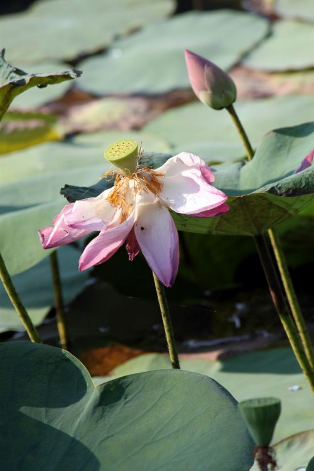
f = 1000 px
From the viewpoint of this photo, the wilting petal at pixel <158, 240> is 107 cm away.
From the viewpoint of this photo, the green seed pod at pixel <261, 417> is 121 cm away.
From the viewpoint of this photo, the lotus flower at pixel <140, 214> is 110 cm away.
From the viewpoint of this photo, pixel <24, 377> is 112 cm away.
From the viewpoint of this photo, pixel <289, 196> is 114 cm away.
